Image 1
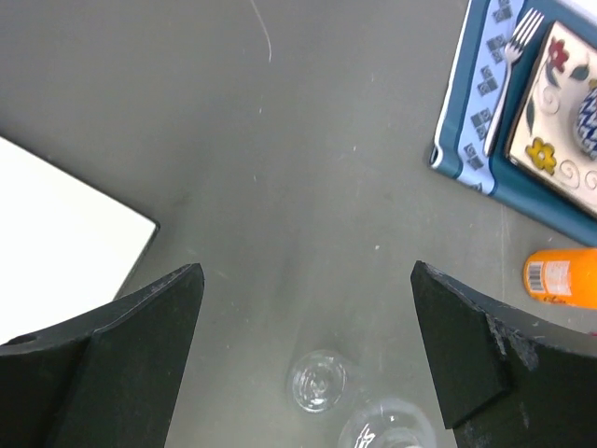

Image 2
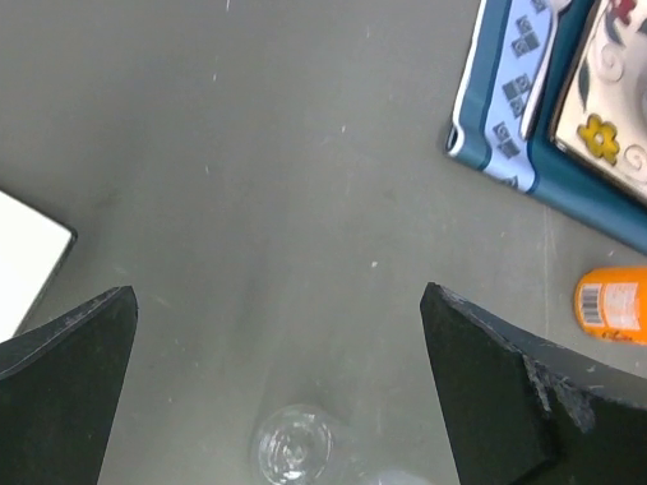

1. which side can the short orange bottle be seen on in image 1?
right
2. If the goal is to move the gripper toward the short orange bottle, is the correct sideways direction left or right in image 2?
right
